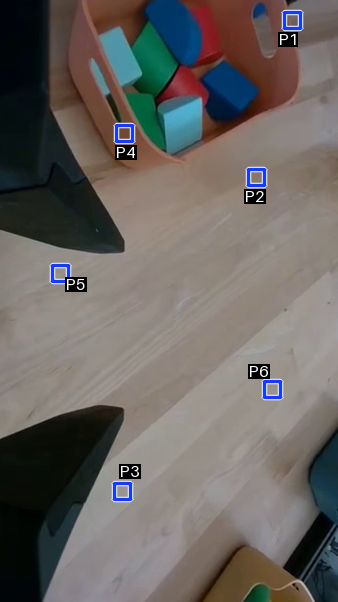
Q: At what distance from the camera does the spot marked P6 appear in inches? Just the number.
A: 14
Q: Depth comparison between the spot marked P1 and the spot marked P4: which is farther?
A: spot marked P1
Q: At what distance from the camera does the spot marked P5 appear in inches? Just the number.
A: 8
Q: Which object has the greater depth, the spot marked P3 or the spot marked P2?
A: spot marked P2
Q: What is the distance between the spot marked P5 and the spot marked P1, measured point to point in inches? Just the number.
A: 13
